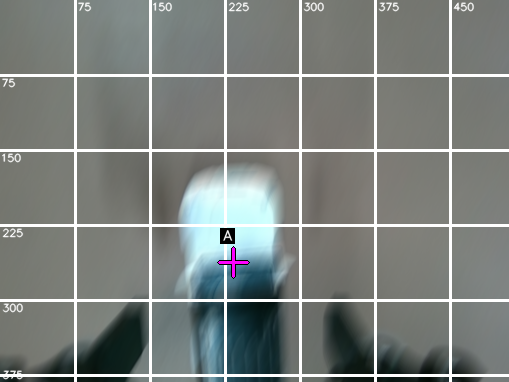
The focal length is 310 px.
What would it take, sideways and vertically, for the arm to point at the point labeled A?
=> Left by 0.2 cm / up by 2.8 cm
